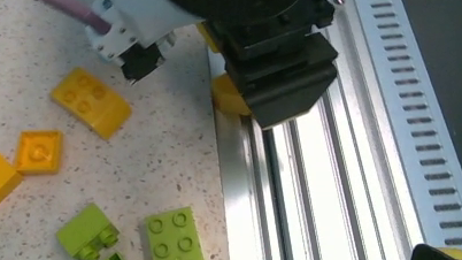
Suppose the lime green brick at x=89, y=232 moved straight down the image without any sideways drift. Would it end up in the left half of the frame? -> yes
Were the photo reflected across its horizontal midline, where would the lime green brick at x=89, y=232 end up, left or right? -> left
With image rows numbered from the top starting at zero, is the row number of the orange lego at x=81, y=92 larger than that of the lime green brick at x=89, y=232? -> no
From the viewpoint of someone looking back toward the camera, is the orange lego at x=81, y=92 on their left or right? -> right
